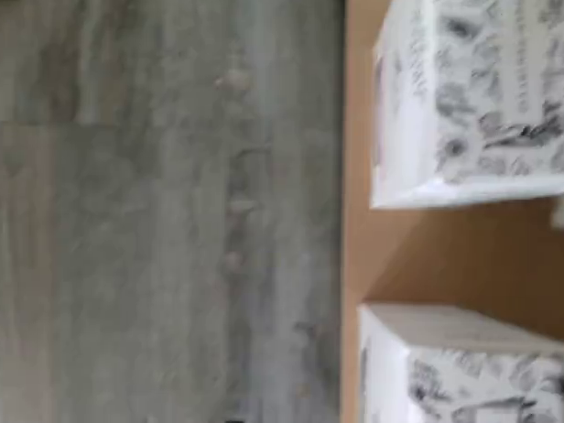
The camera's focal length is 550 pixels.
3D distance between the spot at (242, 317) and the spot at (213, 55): 22.3 centimetres.
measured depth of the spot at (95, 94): 47.2 centimetres.
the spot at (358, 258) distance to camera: 39.4 centimetres.
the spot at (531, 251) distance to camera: 38.6 centimetres.
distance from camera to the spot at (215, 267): 46.4 centimetres.
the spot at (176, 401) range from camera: 45.9 centimetres.
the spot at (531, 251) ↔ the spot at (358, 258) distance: 12.0 centimetres.
